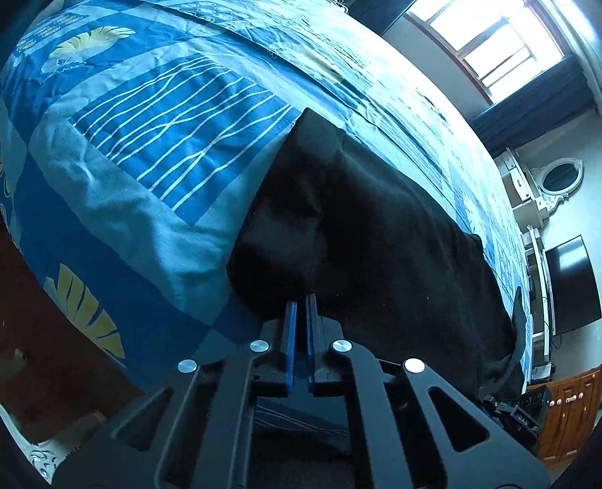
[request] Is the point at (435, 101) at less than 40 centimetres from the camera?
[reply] No.
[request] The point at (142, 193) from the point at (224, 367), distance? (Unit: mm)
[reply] The distance is about 105 millimetres.
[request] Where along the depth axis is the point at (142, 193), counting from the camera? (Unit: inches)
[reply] The depth is 4.2 inches.
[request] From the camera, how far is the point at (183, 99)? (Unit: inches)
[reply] Around 5.8 inches.
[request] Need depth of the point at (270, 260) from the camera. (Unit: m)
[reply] The camera is 0.114 metres from the point at (270, 260).
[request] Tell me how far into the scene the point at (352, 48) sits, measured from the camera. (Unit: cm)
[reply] 44.8 centimetres or so.
